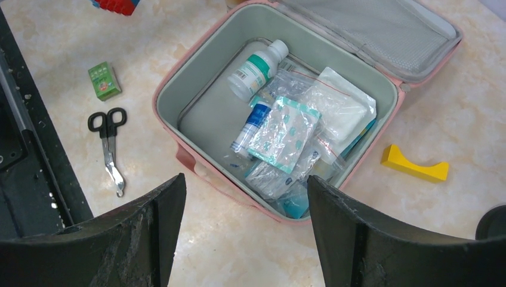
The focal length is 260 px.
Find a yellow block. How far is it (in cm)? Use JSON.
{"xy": [432, 173], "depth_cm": 33.1}
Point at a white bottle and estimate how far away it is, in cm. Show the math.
Location: (255, 72)
Opposite edges: (234, 93), (284, 43)
Size in pixels = √((284 − 234)² + (93 − 43)²) = 71 px
True size ≈ 10.5 cm
Distance from the camera = focal length × true size / size in pixels = 260 × 10.5 / 71 = 38.5 cm
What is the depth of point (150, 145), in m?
0.398
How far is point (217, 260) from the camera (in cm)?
34.5
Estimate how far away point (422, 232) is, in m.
0.074
